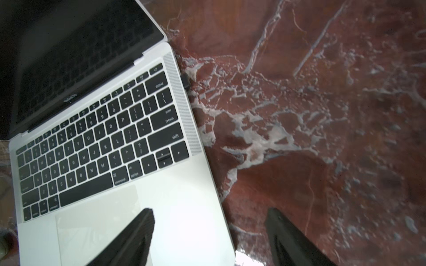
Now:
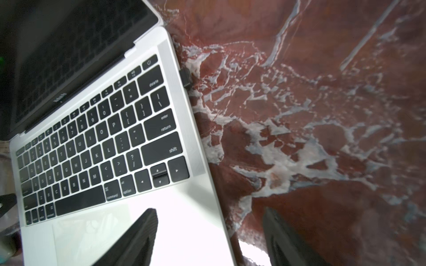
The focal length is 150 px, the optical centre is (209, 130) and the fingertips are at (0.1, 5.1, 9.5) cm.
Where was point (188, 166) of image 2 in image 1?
[188, 148]
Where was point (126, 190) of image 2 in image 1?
[133, 174]
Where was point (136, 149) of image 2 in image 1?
[143, 139]
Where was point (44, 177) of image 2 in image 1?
[48, 172]
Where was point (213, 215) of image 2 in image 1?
[208, 184]
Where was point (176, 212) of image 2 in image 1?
[178, 186]
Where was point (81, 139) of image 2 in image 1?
[90, 133]
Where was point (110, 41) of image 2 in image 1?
[120, 51]
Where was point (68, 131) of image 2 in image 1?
[76, 127]
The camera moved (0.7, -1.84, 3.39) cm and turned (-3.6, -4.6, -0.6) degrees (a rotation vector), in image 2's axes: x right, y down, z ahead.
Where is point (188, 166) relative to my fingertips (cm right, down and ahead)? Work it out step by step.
In image 1: (188, 148)
Lens distortion: small
With the camera's turn undone = (188, 148) rotated by (3.6, 4.6, 0.6) degrees = (200, 138)
Parallax in y = 138 - 166 = -28 px
Pixels from centre = 138 - 130 = 8 px
Depth = (focal length · move down - pixels from centre · move ahead) / parallax = (150 · (-1.84) - 8 · 3.39) / (-28) = (-276 - 27.12) / (-28) = -303.12 / (-28) = 10.8 cm
Right of the camera ≈ -1.5 cm
Down from the camera ≈ 2.4 cm
Offset = (right, down, depth) - fingertips = (-1.5, 2.4, 10.8) - (0.1, 5.1, 9.5) = (-1.6, -2.7, 1.3) cm
If I closed now, would that point be between the fingertips? no
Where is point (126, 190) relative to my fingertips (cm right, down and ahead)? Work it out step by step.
In image 1: (133, 174)
Lens distortion: small
With the camera's turn undone = (133, 174) rotated by (3.6, 4.6, 0.6) degrees = (148, 162)
Parallax in y = 162 - 190 = -28 px
Pixels from centre = 162 - 130 = 32 px
Depth = (focal length · move down - pixels from centre · move ahead) / parallax = (150 · (-1.84) - 32 · 3.39) / (-28) = (-276 - 108.48) / (-28) = -384.48 / (-28) = 13.7 cm
Right of the camera ≈ -7.6 cm
Down from the camera ≈ 5.1 cm
Offset = (right, down, depth) - fingertips = (-7.6, 5.1, 13.7) - (0.1, 5.1, 9.5) = (-7.7, 0.0, 4.2) cm
If I closed now, would that point be between the fingertips? no
